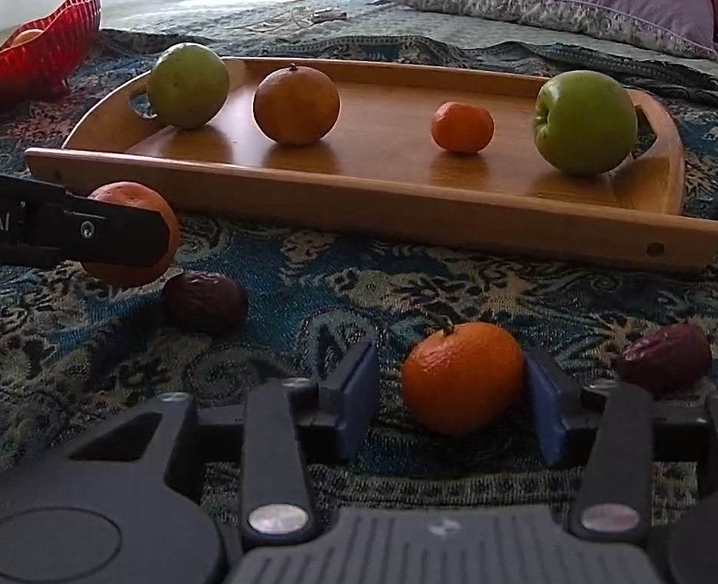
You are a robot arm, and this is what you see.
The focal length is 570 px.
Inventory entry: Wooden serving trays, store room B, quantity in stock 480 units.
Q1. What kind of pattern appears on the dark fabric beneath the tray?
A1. A swirling, paisley-like pattern

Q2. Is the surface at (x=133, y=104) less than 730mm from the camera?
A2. yes

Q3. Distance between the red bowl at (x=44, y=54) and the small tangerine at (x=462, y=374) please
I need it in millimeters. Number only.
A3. 521

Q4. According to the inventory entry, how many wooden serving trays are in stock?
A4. 480 units

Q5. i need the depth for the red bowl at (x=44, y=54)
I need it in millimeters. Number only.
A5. 452

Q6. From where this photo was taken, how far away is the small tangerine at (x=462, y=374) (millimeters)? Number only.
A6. 125

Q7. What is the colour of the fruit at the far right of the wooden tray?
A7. The fruit is green.

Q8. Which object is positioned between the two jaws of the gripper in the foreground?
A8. An orange citrus fruit

